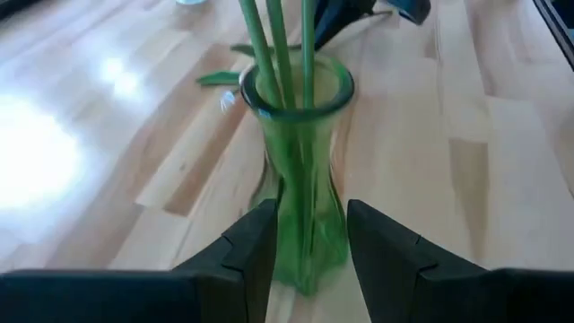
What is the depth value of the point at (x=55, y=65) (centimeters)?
33.2
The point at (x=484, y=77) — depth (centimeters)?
30.3
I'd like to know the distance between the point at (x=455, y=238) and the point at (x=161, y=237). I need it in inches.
7.8
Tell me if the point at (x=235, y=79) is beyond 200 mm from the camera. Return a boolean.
True
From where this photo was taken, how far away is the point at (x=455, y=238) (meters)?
0.193
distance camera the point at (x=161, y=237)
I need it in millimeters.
197
